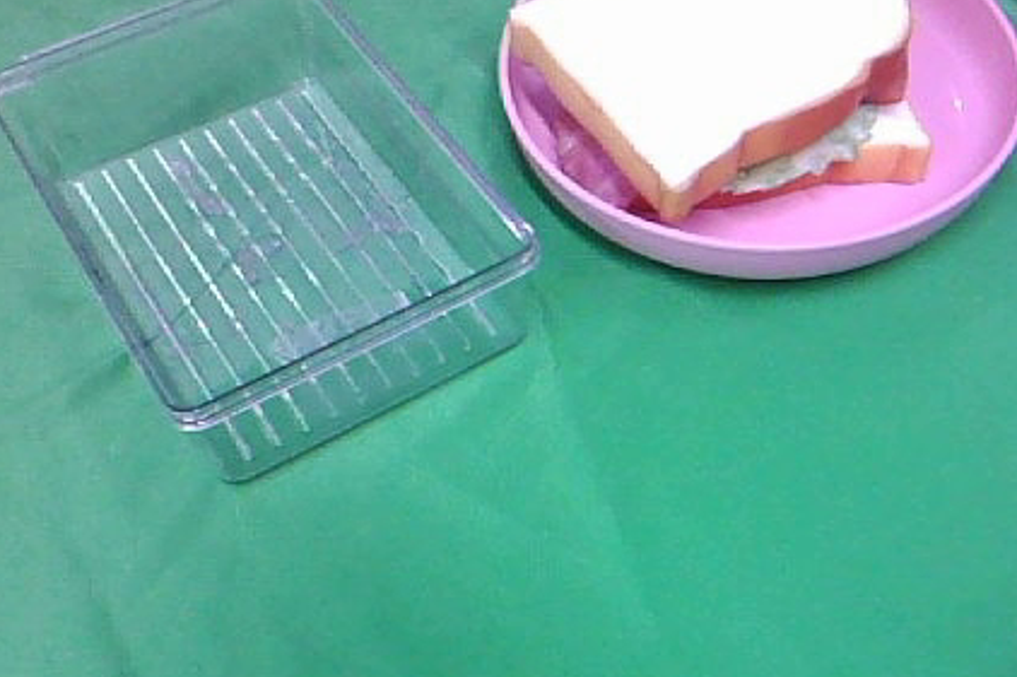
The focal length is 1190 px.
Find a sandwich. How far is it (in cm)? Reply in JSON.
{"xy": [724, 61], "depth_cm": 46.4}
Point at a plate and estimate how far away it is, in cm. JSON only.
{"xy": [796, 225], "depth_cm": 46.6}
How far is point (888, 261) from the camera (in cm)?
46.4
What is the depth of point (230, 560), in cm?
39.5
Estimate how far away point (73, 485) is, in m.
0.410
